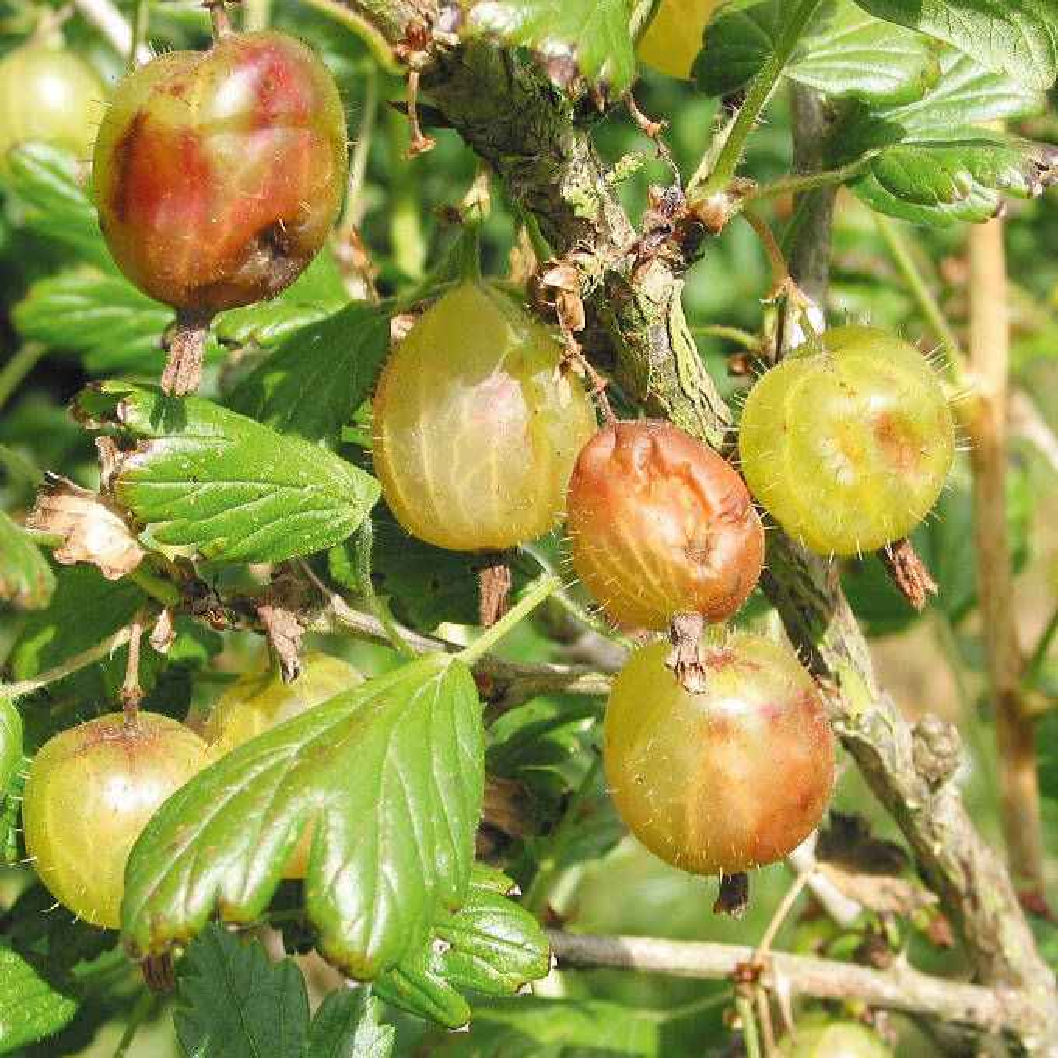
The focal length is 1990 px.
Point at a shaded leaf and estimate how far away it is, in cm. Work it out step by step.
Position in the image: (358, 814)
Opposite edges: (122, 920), (483, 746)
Size in pixels = √((483 − 122)² + (920 − 746)²) = 401 px
Actual size ≈ 3.1 cm
Distance from the camera = focal length × actual size ÷ size in pixels = 1990 × 3.1 ÷ 401 = 15.4 cm
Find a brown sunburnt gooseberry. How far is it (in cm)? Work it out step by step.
Position in the image: (220, 179)
Opposite edges: (164, 385), (269, 30)
Size in pixels = √((269 − 164)² + (385 − 30)²) = 370 px
Actual size ≈ 2.8 cm
Distance from the camera = focal length × actual size ÷ size in pixels = 1990 × 2.8 ÷ 370 = 15.1 cm
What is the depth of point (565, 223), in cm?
16.4
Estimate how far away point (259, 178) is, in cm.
15.2
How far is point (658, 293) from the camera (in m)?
0.17
